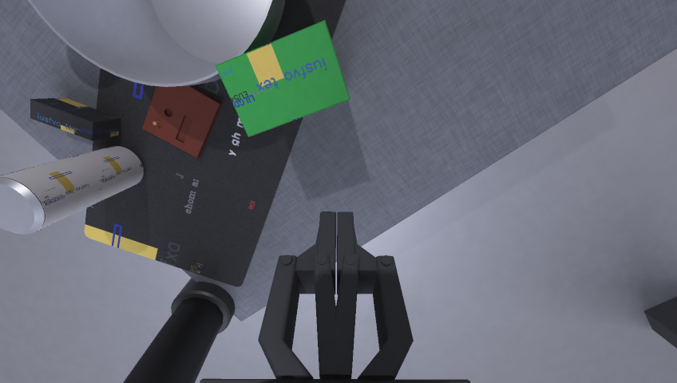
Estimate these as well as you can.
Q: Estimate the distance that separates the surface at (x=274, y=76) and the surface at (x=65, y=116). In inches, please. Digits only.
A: 11.0
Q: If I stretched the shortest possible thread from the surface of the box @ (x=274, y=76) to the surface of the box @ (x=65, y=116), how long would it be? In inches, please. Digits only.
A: 7.7
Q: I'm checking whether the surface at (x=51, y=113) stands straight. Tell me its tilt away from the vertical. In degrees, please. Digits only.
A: 90
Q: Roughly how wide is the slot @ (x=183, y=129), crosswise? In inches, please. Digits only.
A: 0.4
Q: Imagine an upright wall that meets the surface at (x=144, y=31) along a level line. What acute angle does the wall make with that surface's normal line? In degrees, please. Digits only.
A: 73
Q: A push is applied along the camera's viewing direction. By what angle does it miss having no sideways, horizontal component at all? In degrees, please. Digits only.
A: 21
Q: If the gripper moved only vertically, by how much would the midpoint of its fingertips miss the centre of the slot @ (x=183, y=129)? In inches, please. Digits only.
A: 7.3
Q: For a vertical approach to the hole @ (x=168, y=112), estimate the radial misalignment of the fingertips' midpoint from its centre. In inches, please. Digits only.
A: 8.0
